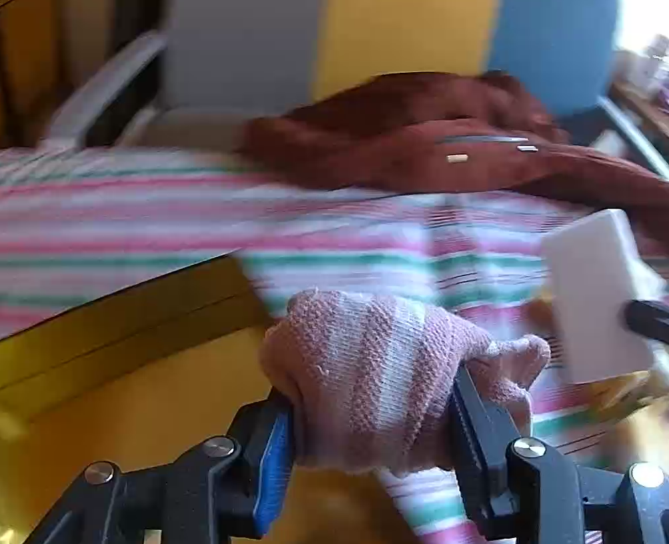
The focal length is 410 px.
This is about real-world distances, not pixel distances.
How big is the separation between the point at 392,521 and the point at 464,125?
0.399m

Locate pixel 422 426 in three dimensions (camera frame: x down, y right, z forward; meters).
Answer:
(0.037, 0.020, 0.092)

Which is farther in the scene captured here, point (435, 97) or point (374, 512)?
point (435, 97)

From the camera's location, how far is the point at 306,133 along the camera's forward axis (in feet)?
1.320

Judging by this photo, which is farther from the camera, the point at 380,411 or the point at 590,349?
the point at 590,349

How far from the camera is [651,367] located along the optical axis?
0.589 feet

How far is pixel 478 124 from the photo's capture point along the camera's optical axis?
451mm

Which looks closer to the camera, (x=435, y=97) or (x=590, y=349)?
(x=590, y=349)

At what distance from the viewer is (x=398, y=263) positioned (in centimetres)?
37.7

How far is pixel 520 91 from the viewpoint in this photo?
0.769 metres

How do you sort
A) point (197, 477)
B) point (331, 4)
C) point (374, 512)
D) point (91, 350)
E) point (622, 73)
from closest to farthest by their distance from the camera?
point (197, 477) → point (374, 512) → point (91, 350) → point (331, 4) → point (622, 73)

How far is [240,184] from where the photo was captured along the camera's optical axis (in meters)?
0.424

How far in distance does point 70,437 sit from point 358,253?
296 mm

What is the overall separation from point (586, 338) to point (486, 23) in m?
0.840

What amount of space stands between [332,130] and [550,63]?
0.682m

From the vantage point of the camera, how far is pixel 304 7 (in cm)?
75.4

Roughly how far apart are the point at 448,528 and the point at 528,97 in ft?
2.847

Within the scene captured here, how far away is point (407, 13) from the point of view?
75.6 centimetres

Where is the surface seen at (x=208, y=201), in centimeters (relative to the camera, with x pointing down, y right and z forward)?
(-7.2, -13.0, 40.5)

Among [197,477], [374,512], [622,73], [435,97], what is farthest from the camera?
[622,73]

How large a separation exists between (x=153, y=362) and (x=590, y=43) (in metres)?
1.112

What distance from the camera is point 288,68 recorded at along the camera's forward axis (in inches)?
33.09

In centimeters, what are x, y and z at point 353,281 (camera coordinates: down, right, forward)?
(0.8, 1.6, 35.6)
